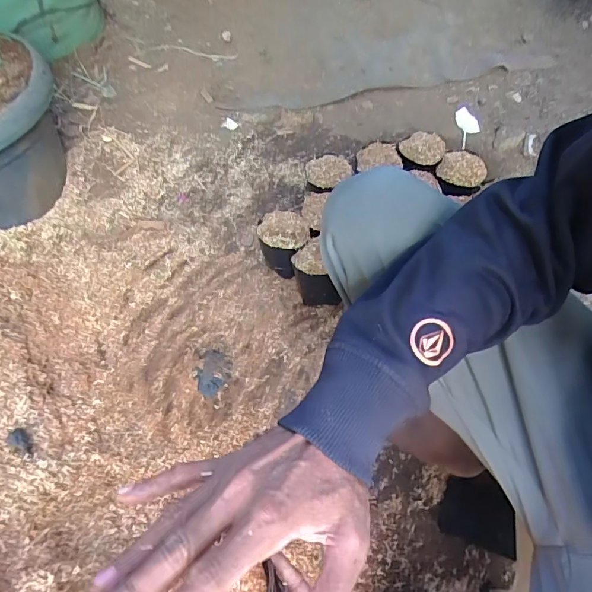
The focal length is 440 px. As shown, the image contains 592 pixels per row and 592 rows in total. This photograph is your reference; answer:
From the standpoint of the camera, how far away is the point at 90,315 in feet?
2.841

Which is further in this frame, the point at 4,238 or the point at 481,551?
the point at 4,238

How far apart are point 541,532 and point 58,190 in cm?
100.4

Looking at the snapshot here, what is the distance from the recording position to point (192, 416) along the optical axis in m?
0.769

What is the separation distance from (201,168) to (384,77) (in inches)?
18.98

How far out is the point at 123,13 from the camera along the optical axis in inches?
53.77

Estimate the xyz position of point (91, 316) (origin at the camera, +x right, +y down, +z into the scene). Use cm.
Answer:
(-39.9, 4.0, 86.7)

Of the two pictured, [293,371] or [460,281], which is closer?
[460,281]

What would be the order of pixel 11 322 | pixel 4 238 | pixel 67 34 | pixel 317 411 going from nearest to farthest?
pixel 317 411
pixel 11 322
pixel 4 238
pixel 67 34

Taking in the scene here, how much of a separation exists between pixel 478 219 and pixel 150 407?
2.145ft

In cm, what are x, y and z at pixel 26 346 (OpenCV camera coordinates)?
(-46.1, 8.6, 76.0)

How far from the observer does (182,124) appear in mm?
1149

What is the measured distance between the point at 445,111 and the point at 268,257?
543 millimetres

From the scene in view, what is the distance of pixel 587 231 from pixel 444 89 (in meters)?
0.782

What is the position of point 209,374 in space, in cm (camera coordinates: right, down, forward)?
(-15.0, 13.6, 77.3)

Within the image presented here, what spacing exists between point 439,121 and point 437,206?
29.34 inches

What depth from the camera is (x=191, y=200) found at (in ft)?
3.369

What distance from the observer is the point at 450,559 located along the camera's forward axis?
2.112ft

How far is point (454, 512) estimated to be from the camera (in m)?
0.663

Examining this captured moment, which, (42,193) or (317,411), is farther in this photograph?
(42,193)

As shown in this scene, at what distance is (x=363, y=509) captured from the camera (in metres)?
0.271

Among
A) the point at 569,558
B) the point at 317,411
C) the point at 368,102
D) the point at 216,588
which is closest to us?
the point at 216,588

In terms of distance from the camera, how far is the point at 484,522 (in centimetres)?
64.9
